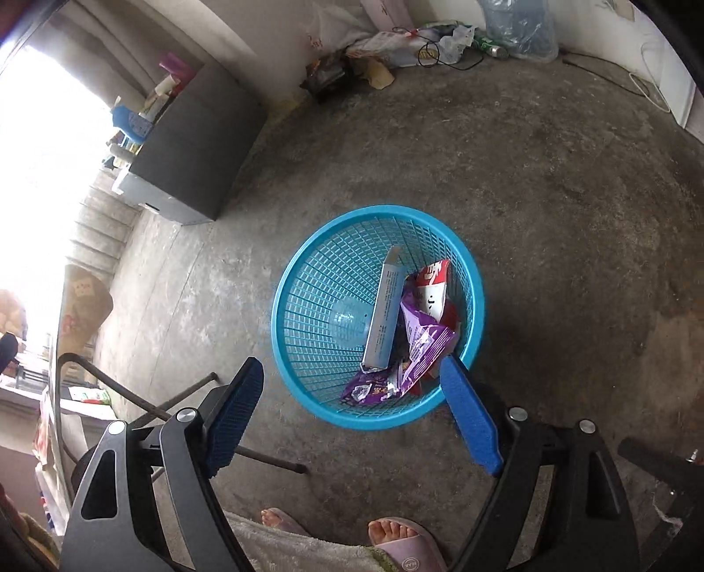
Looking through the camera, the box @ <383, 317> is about three hundred fourteen millimetres away.
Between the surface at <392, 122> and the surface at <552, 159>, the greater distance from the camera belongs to the surface at <392, 122>.
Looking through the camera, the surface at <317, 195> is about six hundred sixty-four millimetres away.
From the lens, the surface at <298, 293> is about three hundred forty-nine millimetres away.
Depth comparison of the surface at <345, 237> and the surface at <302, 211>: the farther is the surface at <302, 211>.
